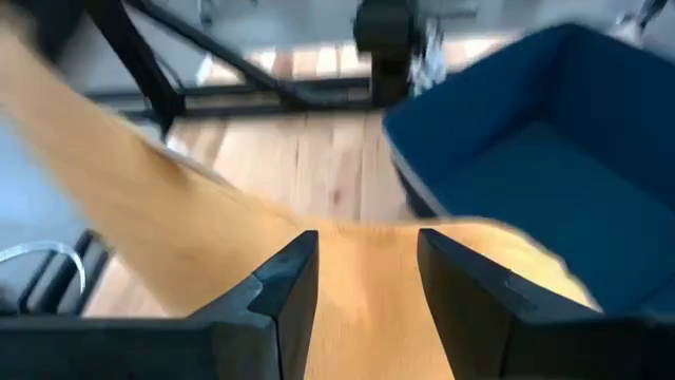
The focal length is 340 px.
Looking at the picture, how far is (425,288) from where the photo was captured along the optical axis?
100 mm

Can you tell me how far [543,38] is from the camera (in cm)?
37.7

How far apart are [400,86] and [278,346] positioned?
18.30 inches

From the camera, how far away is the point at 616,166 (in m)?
0.398

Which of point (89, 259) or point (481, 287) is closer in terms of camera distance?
point (481, 287)

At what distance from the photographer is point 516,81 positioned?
398mm

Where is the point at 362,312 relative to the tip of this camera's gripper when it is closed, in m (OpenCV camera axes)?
(0.016, 0.101, 0.222)

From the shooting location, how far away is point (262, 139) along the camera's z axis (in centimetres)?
53.1

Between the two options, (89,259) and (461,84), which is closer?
(461,84)

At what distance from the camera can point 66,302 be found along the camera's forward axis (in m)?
1.092

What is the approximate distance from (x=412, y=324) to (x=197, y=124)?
0.458 meters

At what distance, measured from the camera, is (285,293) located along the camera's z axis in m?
0.068

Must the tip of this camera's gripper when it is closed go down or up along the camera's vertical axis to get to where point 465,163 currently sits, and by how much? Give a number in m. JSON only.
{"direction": "up", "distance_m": 0.051}

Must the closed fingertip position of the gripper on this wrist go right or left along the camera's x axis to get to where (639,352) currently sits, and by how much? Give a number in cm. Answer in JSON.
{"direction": "right", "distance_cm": 2.5}

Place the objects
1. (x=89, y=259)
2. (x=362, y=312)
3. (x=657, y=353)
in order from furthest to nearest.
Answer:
(x=89, y=259), (x=362, y=312), (x=657, y=353)

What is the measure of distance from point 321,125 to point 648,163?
40.2cm

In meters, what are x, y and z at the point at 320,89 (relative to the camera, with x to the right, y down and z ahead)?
(-0.024, -0.160, 0.554)

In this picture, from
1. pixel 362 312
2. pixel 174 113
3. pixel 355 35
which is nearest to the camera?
pixel 362 312

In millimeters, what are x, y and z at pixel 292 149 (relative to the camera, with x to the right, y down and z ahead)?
(-63, -59, 511)

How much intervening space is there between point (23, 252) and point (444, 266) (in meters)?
1.575

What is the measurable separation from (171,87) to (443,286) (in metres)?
0.569

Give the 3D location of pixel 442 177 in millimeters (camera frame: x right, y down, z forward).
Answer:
(133, -14, 427)

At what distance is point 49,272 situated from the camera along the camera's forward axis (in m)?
1.118

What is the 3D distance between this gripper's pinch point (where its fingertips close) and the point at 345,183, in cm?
35.4

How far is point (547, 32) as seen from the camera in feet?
1.229

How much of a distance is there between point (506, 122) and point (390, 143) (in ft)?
0.616

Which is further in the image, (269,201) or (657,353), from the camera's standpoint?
(269,201)
